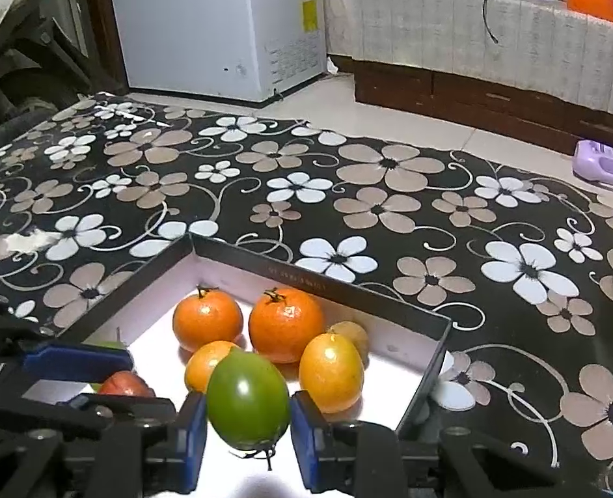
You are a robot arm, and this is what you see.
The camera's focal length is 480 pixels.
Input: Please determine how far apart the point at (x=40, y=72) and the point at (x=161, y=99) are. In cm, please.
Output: 84.2 cm.
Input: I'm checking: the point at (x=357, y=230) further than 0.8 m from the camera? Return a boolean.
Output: False
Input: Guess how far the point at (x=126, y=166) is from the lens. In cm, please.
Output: 49.2 cm.
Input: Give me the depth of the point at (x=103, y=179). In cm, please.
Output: 46.9 cm.
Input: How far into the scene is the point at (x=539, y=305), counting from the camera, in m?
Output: 0.301 m.
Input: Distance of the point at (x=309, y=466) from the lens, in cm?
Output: 10.1 cm.
